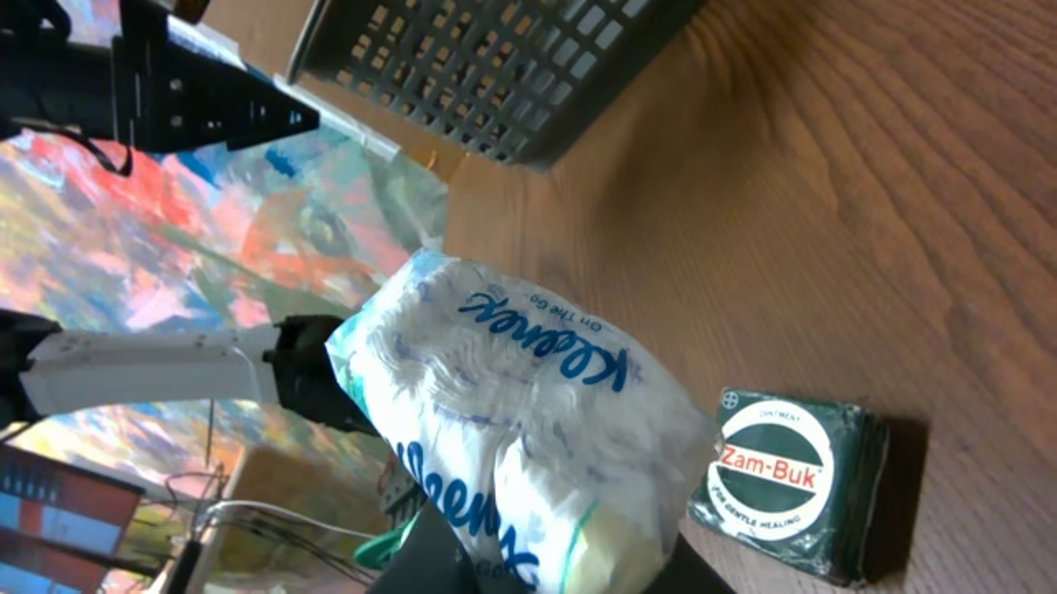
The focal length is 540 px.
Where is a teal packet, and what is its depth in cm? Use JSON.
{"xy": [786, 492], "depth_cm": 20.3}
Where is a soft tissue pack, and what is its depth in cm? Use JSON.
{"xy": [545, 429], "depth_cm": 7.0}
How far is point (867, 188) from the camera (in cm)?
25.9
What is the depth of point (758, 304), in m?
0.283
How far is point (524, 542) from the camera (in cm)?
6.2
